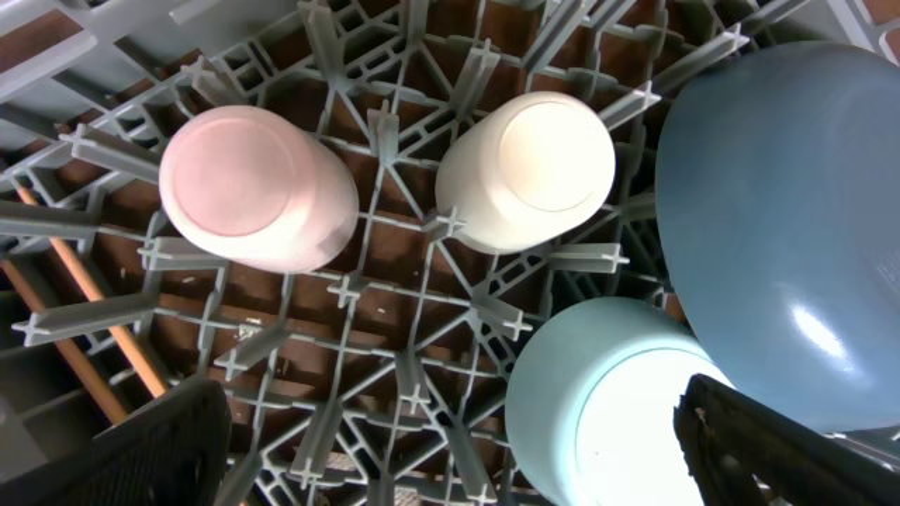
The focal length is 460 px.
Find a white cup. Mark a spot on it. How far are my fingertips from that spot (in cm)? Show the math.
Where the fingertips would meet: at (444, 418), depth ≈ 9.5 cm
White cup: at (526, 173), depth ≈ 17.7 cm
Forward = object depth − fingertip depth = 17.7 − 9.5 = 8.2 cm
Right of the fingertips ≈ 3.1 cm
Down from the fingertips ≈ -6.5 cm
Total distance = √(forward² + right² + down²) = √(8.2² + 3.1² + (-6.5)²) = 10.9 cm
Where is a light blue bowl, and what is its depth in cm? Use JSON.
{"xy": [779, 155], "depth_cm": 18.6}
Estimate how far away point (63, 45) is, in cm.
20.4
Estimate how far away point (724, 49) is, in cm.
21.4
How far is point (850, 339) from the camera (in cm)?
17.4
